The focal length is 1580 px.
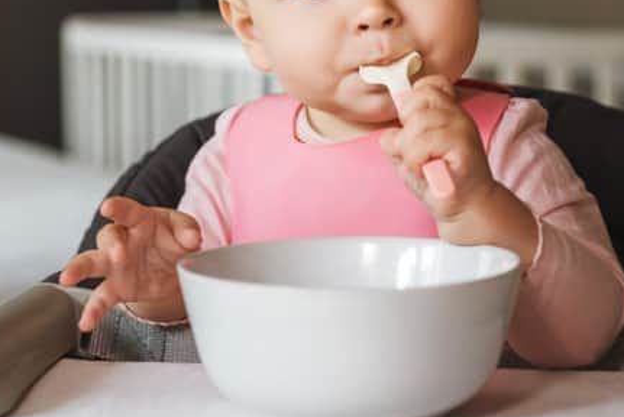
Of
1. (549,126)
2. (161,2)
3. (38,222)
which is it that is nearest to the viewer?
(549,126)

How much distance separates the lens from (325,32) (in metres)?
0.70

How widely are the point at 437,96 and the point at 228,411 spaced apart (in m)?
0.14

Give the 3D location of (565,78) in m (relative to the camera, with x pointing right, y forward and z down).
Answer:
(0.34, 2.14, -0.18)

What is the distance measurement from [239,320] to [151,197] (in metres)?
0.31

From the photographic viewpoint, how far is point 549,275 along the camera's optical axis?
67 cm

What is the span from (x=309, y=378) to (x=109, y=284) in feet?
0.42

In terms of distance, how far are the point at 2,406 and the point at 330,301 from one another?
142 mm

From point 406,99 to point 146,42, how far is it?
2.15 meters

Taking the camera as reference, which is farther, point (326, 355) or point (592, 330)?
point (592, 330)

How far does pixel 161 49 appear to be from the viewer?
264cm

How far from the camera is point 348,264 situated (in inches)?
25.4

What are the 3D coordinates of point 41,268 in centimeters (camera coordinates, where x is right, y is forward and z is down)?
(-27, 160, 6)

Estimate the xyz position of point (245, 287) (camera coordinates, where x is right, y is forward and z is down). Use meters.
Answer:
(-0.02, 0.55, 0.03)

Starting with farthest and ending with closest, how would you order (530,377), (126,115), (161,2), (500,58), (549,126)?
(161,2) > (126,115) > (500,58) > (549,126) > (530,377)

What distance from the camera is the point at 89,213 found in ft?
5.71

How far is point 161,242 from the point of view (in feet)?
2.20

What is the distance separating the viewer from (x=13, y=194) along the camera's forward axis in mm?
1830

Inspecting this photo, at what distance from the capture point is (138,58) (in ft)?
9.49

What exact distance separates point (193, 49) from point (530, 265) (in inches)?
70.9

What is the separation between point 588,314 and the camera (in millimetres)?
694

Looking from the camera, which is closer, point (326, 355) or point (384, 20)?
point (326, 355)

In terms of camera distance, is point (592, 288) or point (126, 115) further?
point (126, 115)
